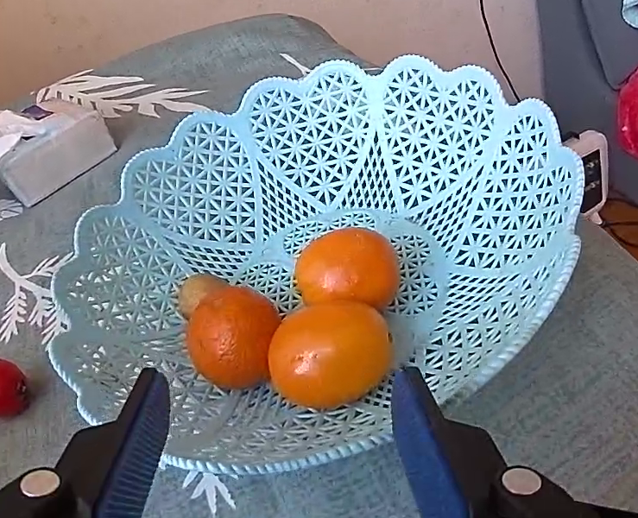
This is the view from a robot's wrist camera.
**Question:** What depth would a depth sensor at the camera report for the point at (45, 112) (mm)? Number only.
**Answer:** 389

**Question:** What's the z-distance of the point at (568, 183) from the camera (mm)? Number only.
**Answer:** 168

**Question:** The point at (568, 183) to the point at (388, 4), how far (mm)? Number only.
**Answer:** 1193

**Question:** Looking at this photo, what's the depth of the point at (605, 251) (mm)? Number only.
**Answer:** 211

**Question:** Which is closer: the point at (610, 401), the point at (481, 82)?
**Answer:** point at (610, 401)

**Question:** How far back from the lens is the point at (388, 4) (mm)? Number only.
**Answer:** 1197

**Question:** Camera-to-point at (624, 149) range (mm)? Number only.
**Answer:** 1215

